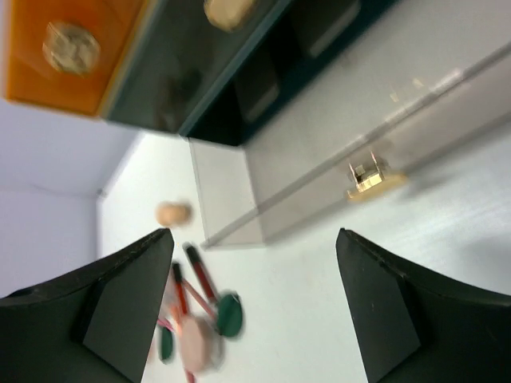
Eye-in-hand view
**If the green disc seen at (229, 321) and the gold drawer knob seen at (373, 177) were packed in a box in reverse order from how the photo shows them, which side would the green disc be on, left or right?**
right

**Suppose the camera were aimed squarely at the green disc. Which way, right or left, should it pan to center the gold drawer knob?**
right

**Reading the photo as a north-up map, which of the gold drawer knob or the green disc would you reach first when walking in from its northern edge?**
the gold drawer knob

